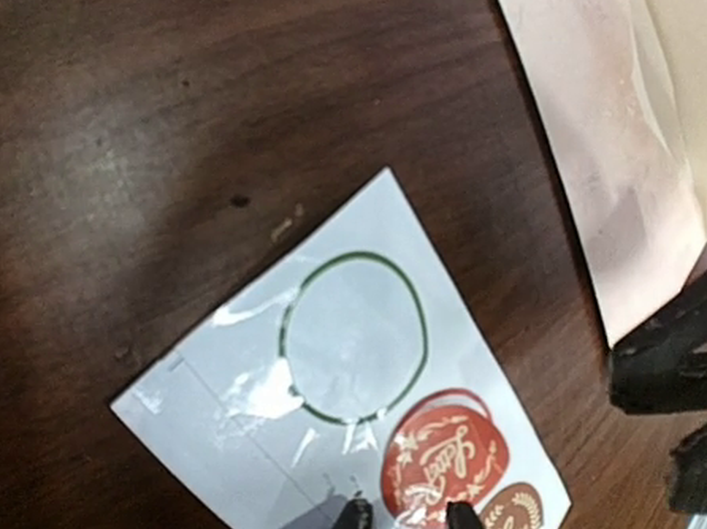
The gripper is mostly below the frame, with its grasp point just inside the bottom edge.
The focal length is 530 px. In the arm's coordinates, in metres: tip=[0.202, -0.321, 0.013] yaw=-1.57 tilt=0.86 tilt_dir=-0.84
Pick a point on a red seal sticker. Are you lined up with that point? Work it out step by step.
Red seal sticker: at (430, 463)
Spot straight below the gripper: (384, 512)
Gap right in the picture ≈ 0.012 m
Gap up in the picture ≈ 0.009 m
Picture right, in the arm's axes = (cos(yaw), sin(yaw)) = (cos(-1.57), sin(-1.57)) = (0.001, -1.000)
Picture up, in the arm's axes = (-sin(yaw), cos(yaw)) = (1.000, 0.001)
Move = gap right × picture right + gap up × picture up = 0.012 × (0.001, -1.000) + 0.009 × (1.000, 0.001) = (0.009, -0.012) m
New position = tip + move = (0.202, -0.321) + (0.009, -0.012) = (0.211, -0.333) m
Distance to move = √(0.009² + (-0.012)²) = 0.015 m
Lined up (within 0.02 m)? 0.015 < 0.02, so yes
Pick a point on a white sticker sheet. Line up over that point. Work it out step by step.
White sticker sheet: at (263, 407)
Spot straight below the gripper: (384, 512)
Gap right in the picture ≈ -0.026 m
Gap up in the picture ≈ 0.025 m
Picture right, in the arm's axes = (cos(yaw), sin(yaw)) = (cos(-1.57), sin(-1.57)) = (0.001, -1.000)
Picture up, in the arm's axes = (-sin(yaw), cos(yaw)) = (1.000, 0.001)
Move = gap right × picture right + gap up × picture up = -0.026 × (0.001, -1.000) + 0.025 × (1.000, 0.001) = (0.025, 0.026) m
New position = tip + move = (0.202, -0.321) + (0.025, 0.026) = (0.227, -0.295) m
Distance to move = √(0.025² + 0.026²) = 0.036 m
Lined up to begin with (within 0.02 m)? 0.036 ≥ 0.02, so no
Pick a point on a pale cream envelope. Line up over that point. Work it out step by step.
Pale cream envelope: at (630, 122)
Spot straight below the gripper: (384, 512)
Gap right in the picture ≈ 0.107 m
Gap up in the picture ≈ 0.106 m
Picture right, in the arm's axes = (cos(yaw), sin(yaw)) = (cos(-1.57), sin(-1.57)) = (0.001, -1.000)
Picture up, in the arm's axes = (-sin(yaw), cos(yaw)) = (1.000, 0.001)
Move = gap right × picture right + gap up × picture up = 0.107 × (0.001, -1.000) + 0.106 × (1.000, 0.001) = (0.106, -0.107) m
New position = tip + move = (0.202, -0.321) + (0.106, -0.107) = (0.308, -0.428) m
Distance to move = √(0.106² + (-0.107)²) = 0.151 m
Lined up to begin with (within 0.02 m)? 0.151 ≥ 0.02, so no
